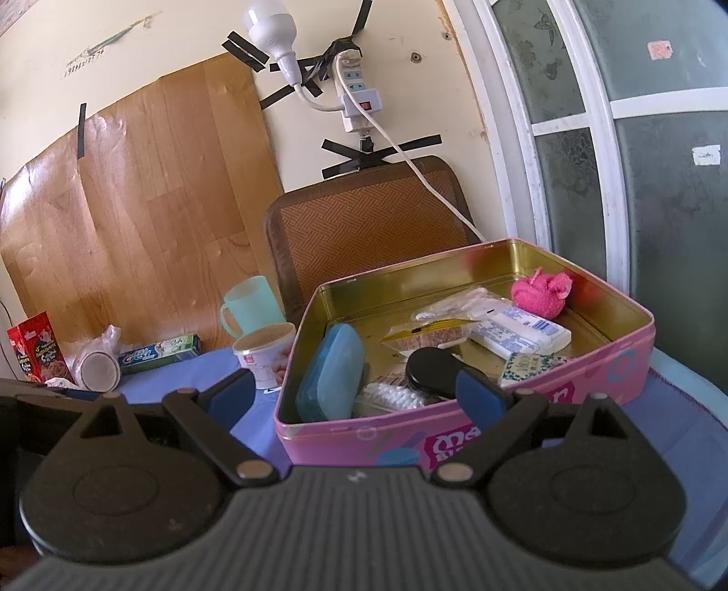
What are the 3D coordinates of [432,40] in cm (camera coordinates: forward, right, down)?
(54.5, 16.2, -51.5)

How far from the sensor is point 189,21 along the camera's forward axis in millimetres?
472

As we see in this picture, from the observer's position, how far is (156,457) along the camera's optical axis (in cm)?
5.4

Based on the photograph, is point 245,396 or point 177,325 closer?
point 245,396

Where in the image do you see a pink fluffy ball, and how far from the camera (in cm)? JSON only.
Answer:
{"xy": [542, 296], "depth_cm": 33.5}

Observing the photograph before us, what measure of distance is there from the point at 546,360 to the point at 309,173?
1.662ft

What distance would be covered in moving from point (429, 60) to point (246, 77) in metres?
0.362

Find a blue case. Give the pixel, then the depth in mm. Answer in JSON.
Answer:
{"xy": [330, 373], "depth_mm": 297}

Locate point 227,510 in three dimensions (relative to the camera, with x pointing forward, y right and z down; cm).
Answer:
(4.4, -2.1, 3.6)

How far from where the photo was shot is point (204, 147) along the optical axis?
21.69 inches

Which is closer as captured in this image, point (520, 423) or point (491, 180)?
point (520, 423)

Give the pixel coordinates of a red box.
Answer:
(39, 348)

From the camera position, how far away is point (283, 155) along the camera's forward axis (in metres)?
0.583

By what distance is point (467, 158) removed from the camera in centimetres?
62.2

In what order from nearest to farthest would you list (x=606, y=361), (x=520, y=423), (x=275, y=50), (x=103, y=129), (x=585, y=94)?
(x=520, y=423)
(x=606, y=361)
(x=585, y=94)
(x=275, y=50)
(x=103, y=129)

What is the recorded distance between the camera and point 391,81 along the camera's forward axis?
56.6 centimetres

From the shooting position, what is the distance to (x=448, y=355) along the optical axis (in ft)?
0.928

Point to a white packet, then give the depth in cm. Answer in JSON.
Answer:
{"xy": [519, 334], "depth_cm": 32.6}

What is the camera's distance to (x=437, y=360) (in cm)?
27.8

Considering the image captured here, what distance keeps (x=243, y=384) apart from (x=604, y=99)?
0.479 meters

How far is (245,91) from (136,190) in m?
0.290

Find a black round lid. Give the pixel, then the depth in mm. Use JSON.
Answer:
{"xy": [432, 368], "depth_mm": 270}
